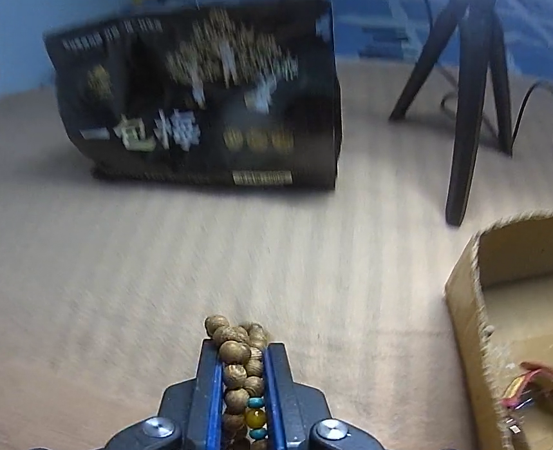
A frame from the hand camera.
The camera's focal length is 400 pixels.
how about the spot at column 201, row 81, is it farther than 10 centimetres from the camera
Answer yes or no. yes
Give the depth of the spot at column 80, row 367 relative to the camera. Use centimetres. About 23.8 centimetres from the camera.
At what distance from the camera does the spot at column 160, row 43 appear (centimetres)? It's about 26.1 centimetres away.
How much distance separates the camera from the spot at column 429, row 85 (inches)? Approximately 15.9 inches.
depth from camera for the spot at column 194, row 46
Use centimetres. I'd estimate 25.7 centimetres.
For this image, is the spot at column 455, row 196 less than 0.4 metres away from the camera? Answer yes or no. yes
